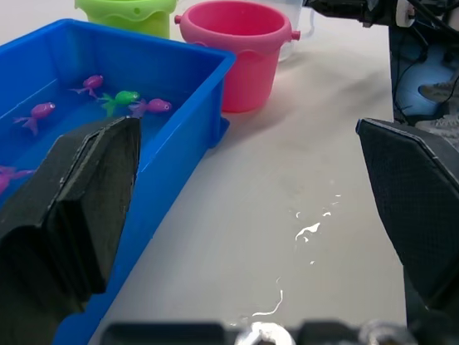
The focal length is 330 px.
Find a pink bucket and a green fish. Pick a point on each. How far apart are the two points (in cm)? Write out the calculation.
Pink bucket: at (250, 29), depth ≈ 36.8 cm
Green fish: at (124, 97), depth ≈ 32.2 cm
Difference in the image plane ≈ 15.3 cm
Depth difference = 36.8 − 32.2 = 4.6 cm
Straight-line distance = √(difference in the image plane² + depth difference²) = √(15.3² + 4.6²) = 16.0 cm
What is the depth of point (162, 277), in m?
0.20
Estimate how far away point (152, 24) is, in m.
0.35
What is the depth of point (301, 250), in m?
0.22
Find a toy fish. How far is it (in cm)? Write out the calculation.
Position in the image: (158, 105)
Edge pixels: (132, 110), (168, 102)
Size in pixels = √((168 − 132)² + (110 − 102)²) = 37 px
Real size ≈ 3.7 cm
Depth = focal length × real size ÷ size in pixels = 330 × 3.7 ÷ 37 = 33.0 cm
